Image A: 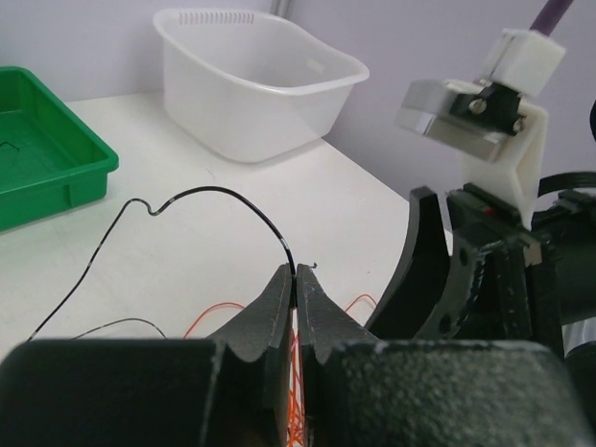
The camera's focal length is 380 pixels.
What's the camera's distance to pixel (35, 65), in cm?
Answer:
53.8
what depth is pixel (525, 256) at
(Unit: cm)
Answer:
13.8
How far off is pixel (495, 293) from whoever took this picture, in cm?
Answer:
14.8
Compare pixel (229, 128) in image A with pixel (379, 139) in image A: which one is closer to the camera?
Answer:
pixel (229, 128) in image A
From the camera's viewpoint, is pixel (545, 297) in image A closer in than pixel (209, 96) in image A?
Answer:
yes
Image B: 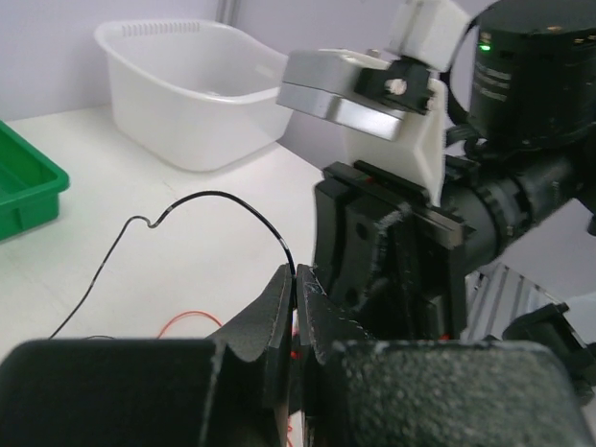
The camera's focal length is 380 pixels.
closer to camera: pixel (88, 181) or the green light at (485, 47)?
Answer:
green light at (485, 47)
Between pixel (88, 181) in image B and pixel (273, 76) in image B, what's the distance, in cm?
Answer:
44.2
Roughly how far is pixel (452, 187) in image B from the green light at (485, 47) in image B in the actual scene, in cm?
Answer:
6.2
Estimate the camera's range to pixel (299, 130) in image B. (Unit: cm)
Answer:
82.2
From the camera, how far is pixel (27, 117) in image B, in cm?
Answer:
60.2
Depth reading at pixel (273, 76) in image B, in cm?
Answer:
80.2
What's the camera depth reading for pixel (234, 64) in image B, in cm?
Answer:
83.1
